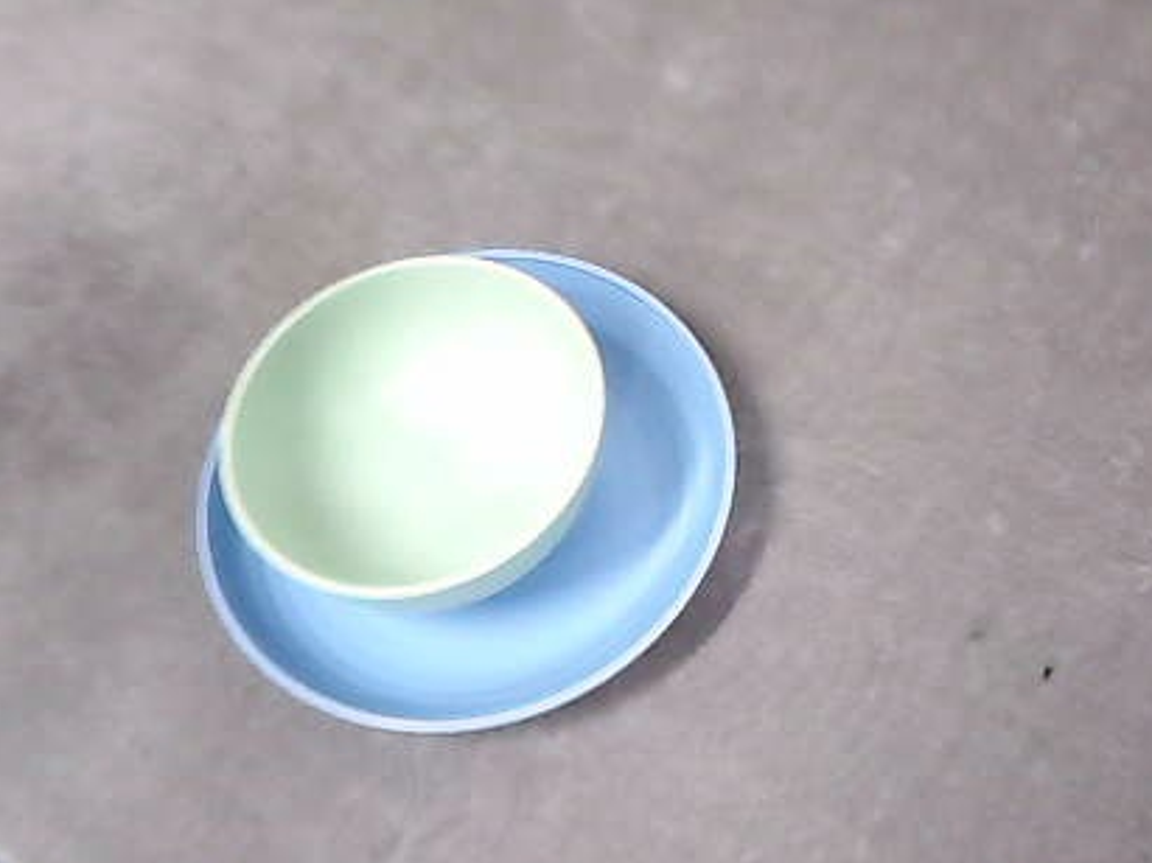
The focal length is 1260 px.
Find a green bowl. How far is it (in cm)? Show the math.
Position in the image: (410, 424)
Edge pixels: (238, 383), (588, 471)
Size in the image = √((588 − 238)² + (471 − 383)²) = 361 px
Actual size ≈ 13.0 cm
Distance = focal length × actual size ÷ size in the image = 1260 × 13.0 ÷ 361 = 45.4 cm
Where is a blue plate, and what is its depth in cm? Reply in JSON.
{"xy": [517, 654], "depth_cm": 44.6}
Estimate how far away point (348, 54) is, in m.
0.592
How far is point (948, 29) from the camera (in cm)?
52.6
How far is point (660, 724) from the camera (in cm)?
42.9
